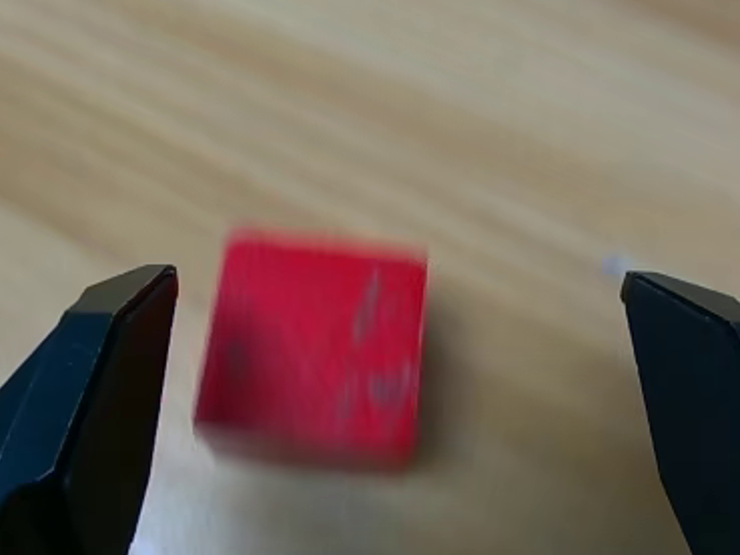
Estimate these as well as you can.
Relative to the camera, the surface at 85,263 is deeper than the red block at 313,347 by five centimetres.
Of the two, the surface at 231,319 and the surface at 676,119, the one nearest the camera is the surface at 231,319.
In this image, the depth of the surface at 139,27 is roughly twenty-two centimetres.
The distance between the camera and the surface at 197,217 comes out to nineteen centimetres.
Comparing the surface at 175,355 with the surface at 730,151, the object at greater depth is the surface at 730,151.
Measured in 3D, the distance from the surface at 676,119 to the red block at 313,347 is thirteen centimetres.
